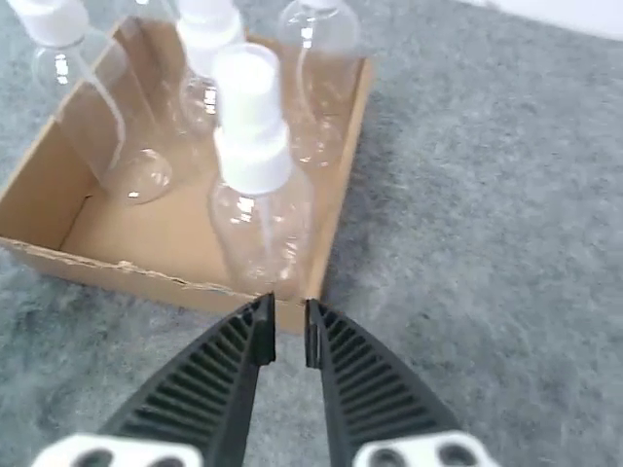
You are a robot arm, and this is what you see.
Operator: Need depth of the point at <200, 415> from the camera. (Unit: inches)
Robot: about 3.5 in
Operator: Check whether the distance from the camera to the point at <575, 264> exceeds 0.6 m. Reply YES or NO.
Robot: NO
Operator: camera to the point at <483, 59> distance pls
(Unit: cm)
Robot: about 36.5 cm
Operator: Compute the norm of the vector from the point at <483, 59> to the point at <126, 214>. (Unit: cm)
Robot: about 30.3 cm
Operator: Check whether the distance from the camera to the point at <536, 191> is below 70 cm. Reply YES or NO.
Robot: YES
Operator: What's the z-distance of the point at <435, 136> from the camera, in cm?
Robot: about 32.4 cm
